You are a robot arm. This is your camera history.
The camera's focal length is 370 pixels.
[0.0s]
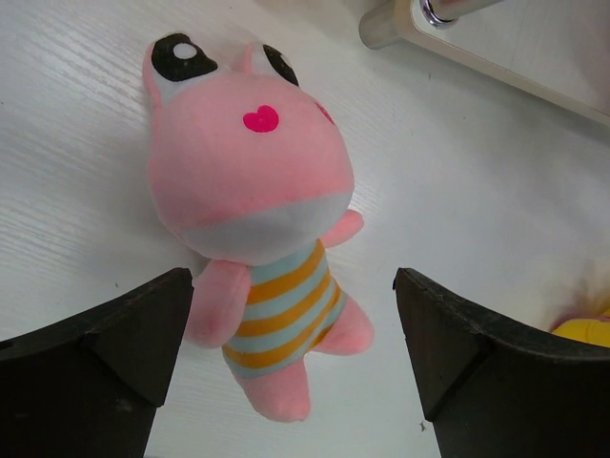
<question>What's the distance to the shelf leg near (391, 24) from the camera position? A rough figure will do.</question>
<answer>roughly 0.22 meters</answer>
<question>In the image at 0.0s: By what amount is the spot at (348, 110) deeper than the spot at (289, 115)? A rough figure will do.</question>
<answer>roughly 0.10 meters</answer>
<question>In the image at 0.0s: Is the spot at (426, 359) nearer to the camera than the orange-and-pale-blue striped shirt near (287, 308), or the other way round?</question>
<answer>the spot at (426, 359)</answer>
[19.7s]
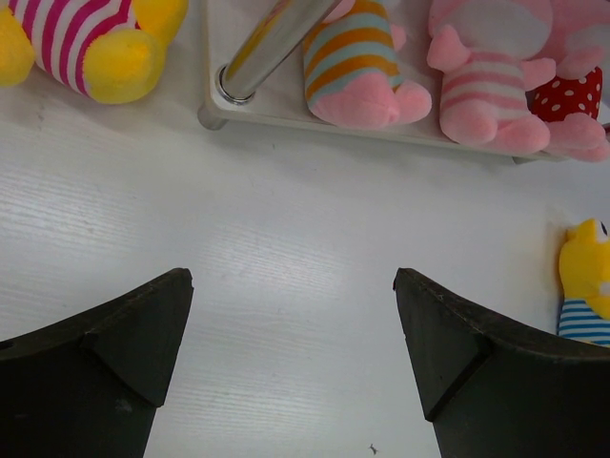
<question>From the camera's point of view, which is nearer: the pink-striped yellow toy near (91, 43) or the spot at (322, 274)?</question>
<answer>the pink-striped yellow toy near (91, 43)</answer>
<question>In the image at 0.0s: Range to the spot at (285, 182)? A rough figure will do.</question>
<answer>roughly 0.16 meters</answer>
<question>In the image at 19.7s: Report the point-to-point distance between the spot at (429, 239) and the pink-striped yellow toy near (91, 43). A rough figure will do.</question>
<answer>roughly 0.38 meters</answer>
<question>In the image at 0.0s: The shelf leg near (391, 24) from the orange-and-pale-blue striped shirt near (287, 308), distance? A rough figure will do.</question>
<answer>roughly 0.18 meters</answer>
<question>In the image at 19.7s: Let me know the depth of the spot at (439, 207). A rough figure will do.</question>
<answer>roughly 0.46 meters</answer>
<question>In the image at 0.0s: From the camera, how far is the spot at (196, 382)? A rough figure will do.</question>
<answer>roughly 0.26 meters</answer>
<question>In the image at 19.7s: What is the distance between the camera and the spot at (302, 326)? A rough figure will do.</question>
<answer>roughly 0.35 meters</answer>
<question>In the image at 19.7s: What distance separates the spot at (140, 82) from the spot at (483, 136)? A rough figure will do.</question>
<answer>roughly 0.27 meters</answer>
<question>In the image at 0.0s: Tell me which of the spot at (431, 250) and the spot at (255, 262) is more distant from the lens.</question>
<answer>the spot at (431, 250)</answer>
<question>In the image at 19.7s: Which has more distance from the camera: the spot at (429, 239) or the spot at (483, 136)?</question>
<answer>the spot at (429, 239)</answer>
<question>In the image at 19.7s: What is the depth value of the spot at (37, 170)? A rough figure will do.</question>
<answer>roughly 0.26 meters</answer>
